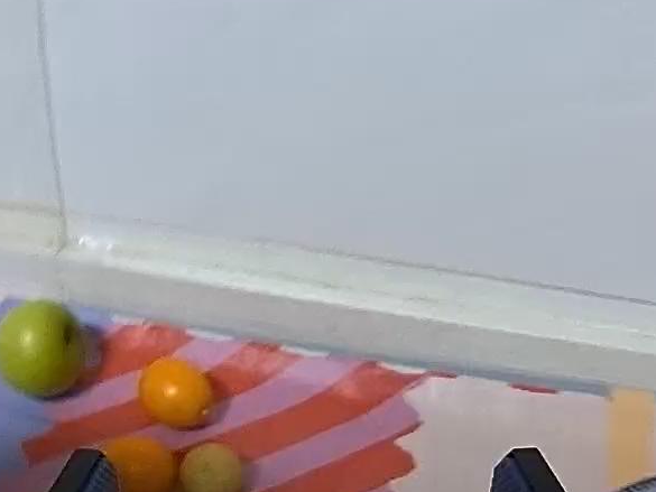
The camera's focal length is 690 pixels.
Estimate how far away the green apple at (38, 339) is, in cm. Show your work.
Actual span ≈ 4.7 cm
Edges: (38, 300), (38, 397)
Span in pixels = 397 - 300 = 97 px
Depth = focal length · actual span / span in pixels = 690 · 4.7 / 97 = 33.4 cm
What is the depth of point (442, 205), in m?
0.32
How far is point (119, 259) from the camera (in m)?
0.36
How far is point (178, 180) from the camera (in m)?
0.34
